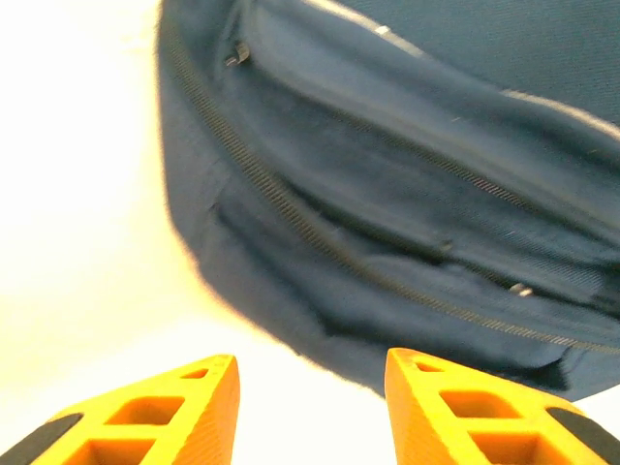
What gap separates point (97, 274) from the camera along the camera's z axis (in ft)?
0.599

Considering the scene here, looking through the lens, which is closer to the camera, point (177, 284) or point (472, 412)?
point (472, 412)

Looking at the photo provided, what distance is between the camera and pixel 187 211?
0.615 feet

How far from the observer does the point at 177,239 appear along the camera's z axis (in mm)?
194

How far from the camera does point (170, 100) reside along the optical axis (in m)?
0.184

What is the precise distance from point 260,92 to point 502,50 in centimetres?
11.3

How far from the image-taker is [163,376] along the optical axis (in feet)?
0.258

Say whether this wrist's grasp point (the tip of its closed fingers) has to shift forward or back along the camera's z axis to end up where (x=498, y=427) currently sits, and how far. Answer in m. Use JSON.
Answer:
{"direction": "back", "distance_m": 0.034}

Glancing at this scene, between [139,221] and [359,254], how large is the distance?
0.112m

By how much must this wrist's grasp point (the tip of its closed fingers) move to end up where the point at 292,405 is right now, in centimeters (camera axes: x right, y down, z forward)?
(-0.9, 4.8, 8.8)

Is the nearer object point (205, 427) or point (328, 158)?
point (205, 427)

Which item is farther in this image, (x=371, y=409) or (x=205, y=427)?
(x=371, y=409)

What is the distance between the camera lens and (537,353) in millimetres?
175

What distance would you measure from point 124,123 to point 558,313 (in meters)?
0.239

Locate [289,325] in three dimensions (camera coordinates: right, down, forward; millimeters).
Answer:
(-8, 43, 175)

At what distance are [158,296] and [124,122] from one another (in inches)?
3.85

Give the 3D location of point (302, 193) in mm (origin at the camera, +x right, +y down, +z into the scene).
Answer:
(-2, -18, 174)

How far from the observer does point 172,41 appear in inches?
7.07

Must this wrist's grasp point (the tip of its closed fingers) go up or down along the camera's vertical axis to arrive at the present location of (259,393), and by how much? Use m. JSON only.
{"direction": "down", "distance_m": 0.042}

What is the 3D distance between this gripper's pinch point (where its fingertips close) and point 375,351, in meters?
0.088

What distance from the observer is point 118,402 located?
0.226ft

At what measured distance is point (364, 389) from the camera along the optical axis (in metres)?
0.188

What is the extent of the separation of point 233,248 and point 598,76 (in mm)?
184

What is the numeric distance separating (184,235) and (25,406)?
9.9 centimetres

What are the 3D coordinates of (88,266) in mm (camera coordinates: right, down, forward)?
(-106, 17, 183)
